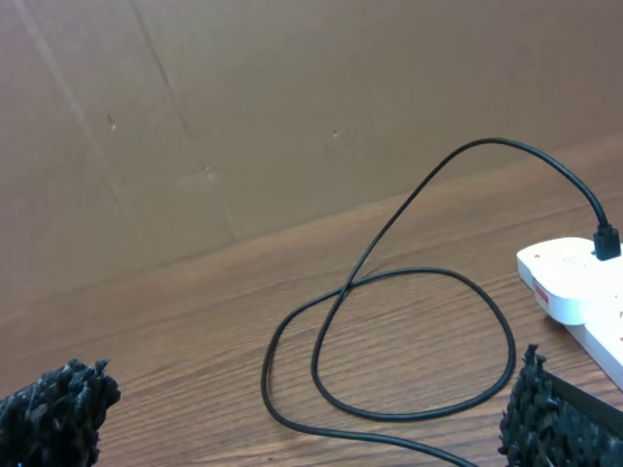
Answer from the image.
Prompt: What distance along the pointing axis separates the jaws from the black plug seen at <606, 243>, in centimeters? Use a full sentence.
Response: Only counting the approach direction, the black plug seen at <606, 243> is forward of the fingertip plane by 16.5 cm.

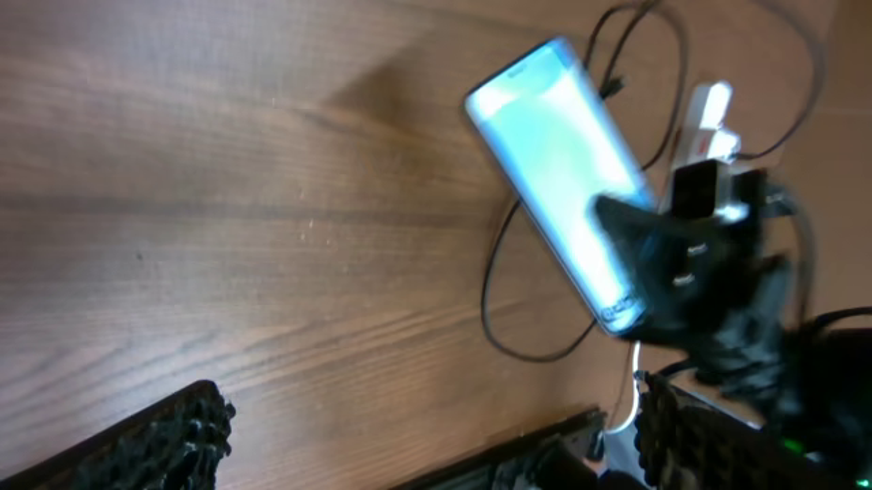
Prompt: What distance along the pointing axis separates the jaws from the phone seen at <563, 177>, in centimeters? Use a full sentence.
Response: Only counting the approach direction, the phone seen at <563, 177> is forward of the fingertip plane by 16.0 cm.

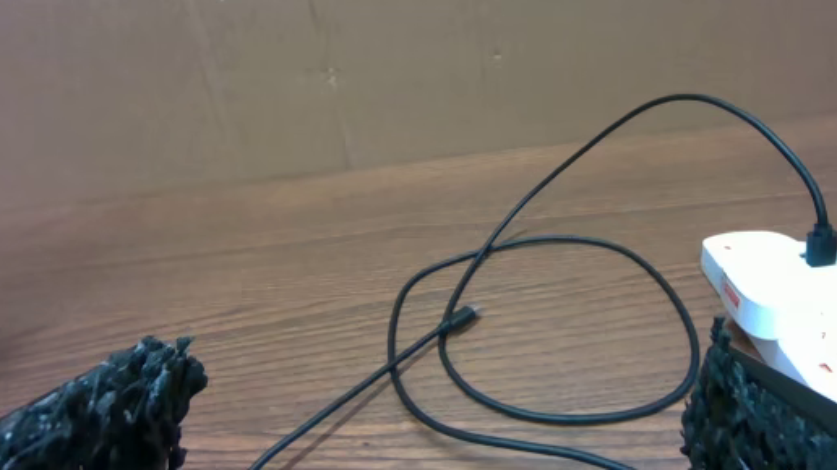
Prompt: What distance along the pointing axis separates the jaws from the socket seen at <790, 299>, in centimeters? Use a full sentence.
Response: Only counting the approach direction, the socket seen at <790, 299> is forward of the fingertip plane by 14.8 cm.

